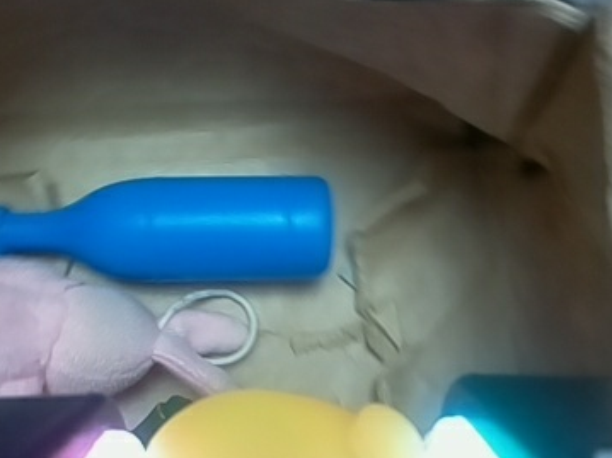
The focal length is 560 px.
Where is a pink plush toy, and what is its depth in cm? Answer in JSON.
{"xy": [41, 336], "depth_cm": 15.1}
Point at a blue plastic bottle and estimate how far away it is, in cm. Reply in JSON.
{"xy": [167, 230], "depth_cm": 17.1}
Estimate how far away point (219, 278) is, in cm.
18.0
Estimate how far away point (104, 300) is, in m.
0.162
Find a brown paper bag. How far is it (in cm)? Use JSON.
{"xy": [167, 21], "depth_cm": 17.5}
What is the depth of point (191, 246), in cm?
17.2
